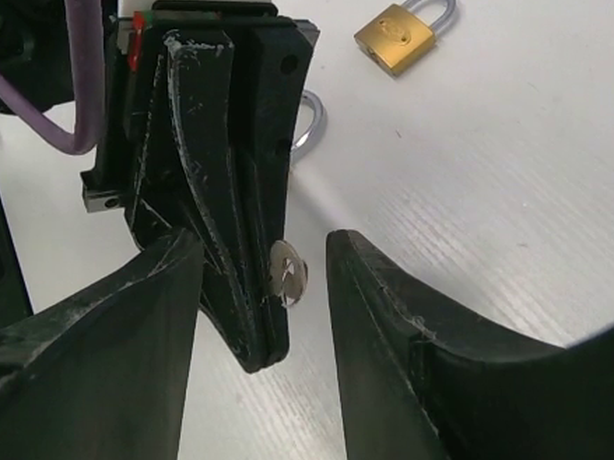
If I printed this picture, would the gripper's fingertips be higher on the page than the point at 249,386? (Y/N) Y
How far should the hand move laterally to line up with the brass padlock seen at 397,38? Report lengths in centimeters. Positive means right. 9.1
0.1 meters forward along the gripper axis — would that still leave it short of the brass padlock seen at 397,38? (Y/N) Y
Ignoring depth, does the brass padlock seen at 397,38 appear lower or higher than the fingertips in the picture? higher
